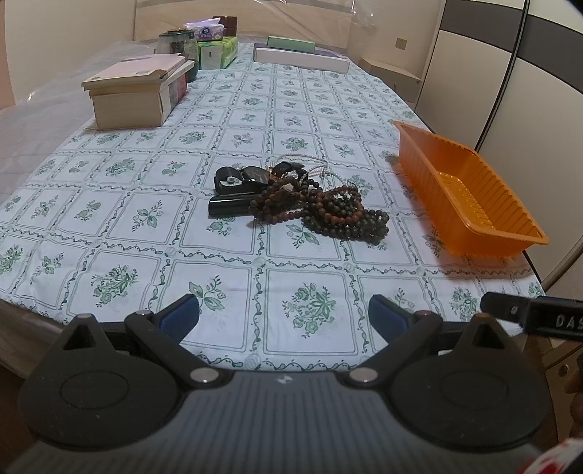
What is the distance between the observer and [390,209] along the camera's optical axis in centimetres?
34.6

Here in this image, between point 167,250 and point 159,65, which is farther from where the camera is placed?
point 159,65

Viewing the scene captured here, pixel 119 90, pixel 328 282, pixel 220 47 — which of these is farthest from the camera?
pixel 220 47

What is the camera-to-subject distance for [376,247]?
29.1 centimetres

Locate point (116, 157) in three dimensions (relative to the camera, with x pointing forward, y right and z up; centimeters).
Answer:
(35.7, -26.5, 11.5)

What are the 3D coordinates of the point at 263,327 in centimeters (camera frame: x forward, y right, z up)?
(20.2, -1.6, -7.5)

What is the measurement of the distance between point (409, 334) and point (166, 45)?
32.13 inches

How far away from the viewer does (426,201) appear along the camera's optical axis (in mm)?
343

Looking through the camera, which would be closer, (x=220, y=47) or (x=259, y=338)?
(x=259, y=338)

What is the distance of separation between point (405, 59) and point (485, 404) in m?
2.38

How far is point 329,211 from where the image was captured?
30.1 cm

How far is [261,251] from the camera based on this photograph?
26.2 centimetres

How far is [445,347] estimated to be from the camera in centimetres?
7.8

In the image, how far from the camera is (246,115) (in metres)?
0.50

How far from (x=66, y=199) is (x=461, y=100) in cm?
197.3

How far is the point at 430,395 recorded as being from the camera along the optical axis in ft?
0.15

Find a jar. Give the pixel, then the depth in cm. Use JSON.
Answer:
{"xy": [176, 43], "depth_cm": 56.7}

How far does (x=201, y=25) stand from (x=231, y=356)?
990 mm
